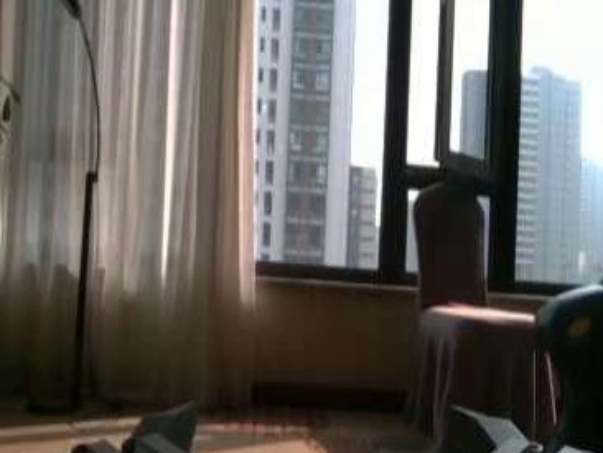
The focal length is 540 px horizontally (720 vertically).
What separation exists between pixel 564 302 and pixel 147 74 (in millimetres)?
1968

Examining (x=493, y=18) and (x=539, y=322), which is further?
(x=493, y=18)

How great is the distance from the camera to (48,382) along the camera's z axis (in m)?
2.47

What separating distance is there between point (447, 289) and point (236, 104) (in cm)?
121.6

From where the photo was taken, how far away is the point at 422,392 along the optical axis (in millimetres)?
2371

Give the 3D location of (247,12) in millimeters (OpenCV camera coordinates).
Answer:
(-264, -777, 2601)

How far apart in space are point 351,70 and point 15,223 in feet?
5.82

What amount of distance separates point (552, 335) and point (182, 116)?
5.761ft

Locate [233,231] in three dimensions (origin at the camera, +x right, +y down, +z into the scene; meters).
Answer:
(-0.329, 0.019, 2.530)

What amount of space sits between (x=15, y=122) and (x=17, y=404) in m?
0.98

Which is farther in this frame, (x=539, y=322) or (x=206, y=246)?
(x=206, y=246)

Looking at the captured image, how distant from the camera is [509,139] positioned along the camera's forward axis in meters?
2.89

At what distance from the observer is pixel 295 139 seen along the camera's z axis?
2817 mm

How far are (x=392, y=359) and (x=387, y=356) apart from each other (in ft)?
0.09

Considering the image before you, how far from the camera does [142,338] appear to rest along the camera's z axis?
249.8 centimetres

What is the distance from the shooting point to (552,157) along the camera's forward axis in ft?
9.54

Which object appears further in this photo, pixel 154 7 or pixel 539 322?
pixel 154 7

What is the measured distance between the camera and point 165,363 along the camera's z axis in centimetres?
247.1

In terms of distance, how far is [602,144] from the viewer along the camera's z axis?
290.6 cm

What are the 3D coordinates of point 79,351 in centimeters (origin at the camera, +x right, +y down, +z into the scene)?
(-99.8, 42.2, 236.8)

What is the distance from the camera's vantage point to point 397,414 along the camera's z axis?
2592 mm
